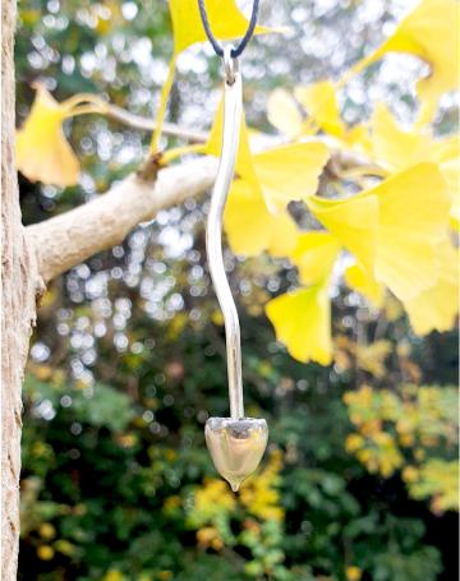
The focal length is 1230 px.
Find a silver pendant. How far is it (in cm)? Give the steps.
Pixel: (231, 430)
Endpoints: (224, 51), (235, 488)
Span in pixels = sqrt((235 - 224)^2 + (488 - 51)^2) = 437 px
Real span: about 6.8 cm
Distance from the camera = focal length * real span / span in pixels = 1230 * 6.8 / 437 = 19.1 cm
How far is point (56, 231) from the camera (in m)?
0.235
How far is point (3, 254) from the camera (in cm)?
19.9
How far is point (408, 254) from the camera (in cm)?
25.7
